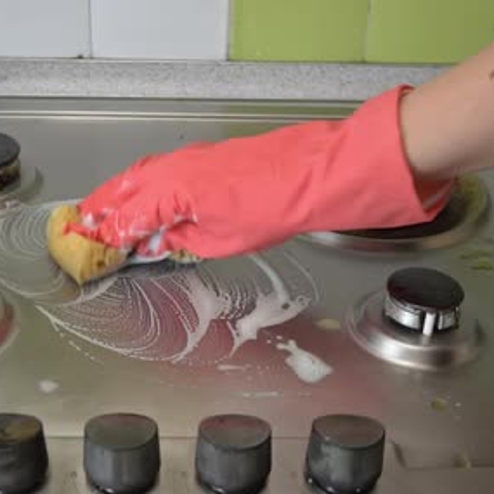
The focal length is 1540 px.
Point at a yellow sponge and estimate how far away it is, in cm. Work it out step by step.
Position in the image: (78, 248)
Opposite edges: (49, 219), (106, 274)
Apparent span = sqrt((106 - 49)^2 + (274 - 219)^2) = 79 px
Real span ≈ 5.0 cm
Distance from the camera = focal length * real span / apparent span = 1540 * 5.0 / 79 = 97.5 cm
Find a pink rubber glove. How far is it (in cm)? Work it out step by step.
Position in the image: (264, 188)
Opposite edges: (70, 229), (448, 184)
Apparent span = sqrt((448 - 70)^2 + (229 - 184)^2) = 381 px
Real span ≈ 23.1 cm
Distance from the camera = focal length * real span / apparent span = 1540 * 23.1 / 381 = 93.4 cm
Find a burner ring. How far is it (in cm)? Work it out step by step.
Position in the image: (425, 233)
Opposite edges: (305, 238), (487, 205)
Apparent span = sqrt((487 - 305)^2 + (238 - 205)^2) = 185 px
Real span ≈ 12.4 cm
Distance from the camera = focal length * real span / apparent span = 1540 * 12.4 / 185 = 103.2 cm
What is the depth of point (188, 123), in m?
1.17
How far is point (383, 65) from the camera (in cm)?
120.6
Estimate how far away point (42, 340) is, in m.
0.91
